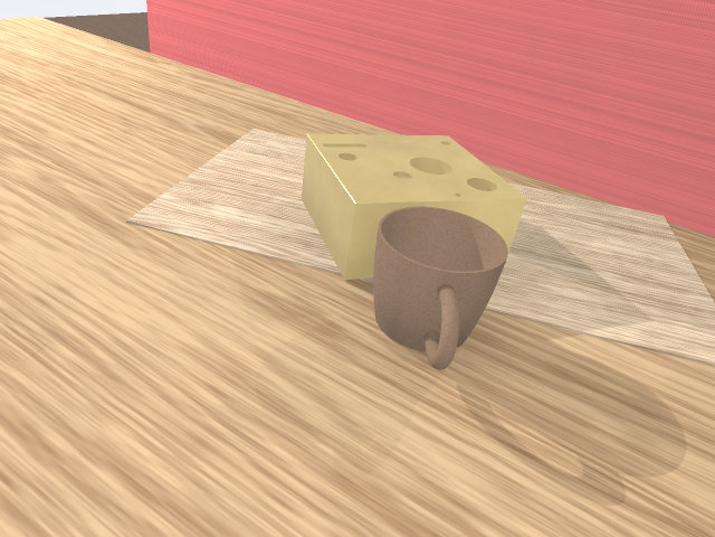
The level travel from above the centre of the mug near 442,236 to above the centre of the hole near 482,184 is 11.3 centimeters.
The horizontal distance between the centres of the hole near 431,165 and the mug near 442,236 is 13.1 centimeters.
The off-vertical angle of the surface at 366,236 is 0°.
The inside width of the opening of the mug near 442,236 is 8.0 centimeters.
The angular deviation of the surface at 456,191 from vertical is 90°.
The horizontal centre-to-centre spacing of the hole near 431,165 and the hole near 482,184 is 4.8 centimeters.
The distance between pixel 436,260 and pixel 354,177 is 9.0 centimeters.
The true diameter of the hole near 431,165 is 3.7 centimeters.
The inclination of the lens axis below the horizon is 33°.
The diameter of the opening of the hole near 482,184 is 2.5 centimeters.
